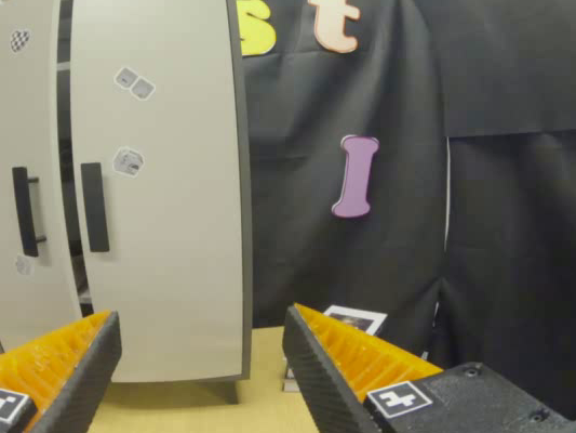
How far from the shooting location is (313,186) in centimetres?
112.7

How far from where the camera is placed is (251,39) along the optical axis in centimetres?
100.3

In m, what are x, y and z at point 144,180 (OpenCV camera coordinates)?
(-0.205, -0.058, 0.462)

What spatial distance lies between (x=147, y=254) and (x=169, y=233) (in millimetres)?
51

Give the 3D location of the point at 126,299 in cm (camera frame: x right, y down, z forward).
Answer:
(-24.6, 15.7, 49.3)

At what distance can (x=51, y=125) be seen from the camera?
1.195 ft

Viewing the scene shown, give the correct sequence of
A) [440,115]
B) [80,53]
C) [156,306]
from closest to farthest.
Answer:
[80,53], [156,306], [440,115]

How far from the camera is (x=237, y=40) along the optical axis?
18.65 inches

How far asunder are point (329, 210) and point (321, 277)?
0.863 feet

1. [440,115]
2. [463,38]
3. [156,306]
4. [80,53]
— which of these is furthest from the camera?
[440,115]

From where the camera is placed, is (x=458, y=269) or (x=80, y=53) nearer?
(x=80, y=53)

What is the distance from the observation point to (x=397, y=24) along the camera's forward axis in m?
1.083

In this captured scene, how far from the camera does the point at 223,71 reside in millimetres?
474

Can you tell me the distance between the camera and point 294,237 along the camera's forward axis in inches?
44.97

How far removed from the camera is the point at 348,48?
3.534ft

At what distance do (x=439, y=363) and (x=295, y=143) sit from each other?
3.814 feet

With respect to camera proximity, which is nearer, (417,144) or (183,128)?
(183,128)

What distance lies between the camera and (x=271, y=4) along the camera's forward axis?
1.006 metres

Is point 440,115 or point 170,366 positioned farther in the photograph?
point 440,115

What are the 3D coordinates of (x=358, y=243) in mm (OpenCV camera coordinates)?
(249, 106, 1189)

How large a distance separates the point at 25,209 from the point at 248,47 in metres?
0.919

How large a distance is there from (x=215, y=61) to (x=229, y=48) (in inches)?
1.40

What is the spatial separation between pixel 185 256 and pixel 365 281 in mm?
862
